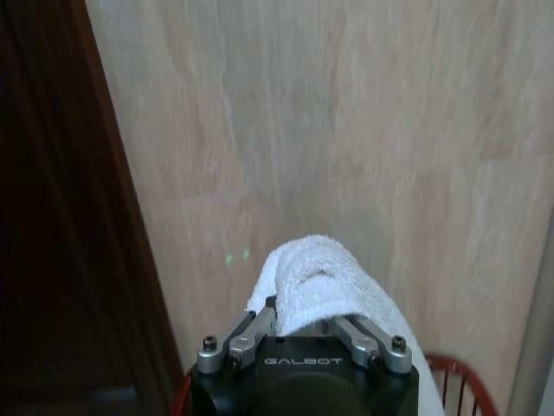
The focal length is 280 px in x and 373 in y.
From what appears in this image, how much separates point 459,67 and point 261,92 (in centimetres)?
18.7

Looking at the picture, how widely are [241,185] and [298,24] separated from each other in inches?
5.40

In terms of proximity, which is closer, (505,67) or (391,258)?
(505,67)

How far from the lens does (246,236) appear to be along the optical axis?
34.1 cm

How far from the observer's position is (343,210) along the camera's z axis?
0.315 m

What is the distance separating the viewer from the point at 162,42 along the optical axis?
0.925ft

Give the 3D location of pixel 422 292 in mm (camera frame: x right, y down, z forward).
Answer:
(171, 74, 335)

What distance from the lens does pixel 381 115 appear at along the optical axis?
0.916 ft

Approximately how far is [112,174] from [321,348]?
30.4 cm

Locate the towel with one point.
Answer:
(322,282)

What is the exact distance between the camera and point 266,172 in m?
0.312

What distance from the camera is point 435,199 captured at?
29.9 centimetres

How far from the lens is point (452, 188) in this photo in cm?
29.3

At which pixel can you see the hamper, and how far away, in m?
[457, 382], 0.370 m

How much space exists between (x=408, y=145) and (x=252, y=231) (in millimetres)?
185

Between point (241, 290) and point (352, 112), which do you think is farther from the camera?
point (241, 290)

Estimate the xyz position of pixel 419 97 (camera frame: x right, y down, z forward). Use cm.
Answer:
(13.4, -8.2, 27.0)

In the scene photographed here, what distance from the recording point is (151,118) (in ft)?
1.012
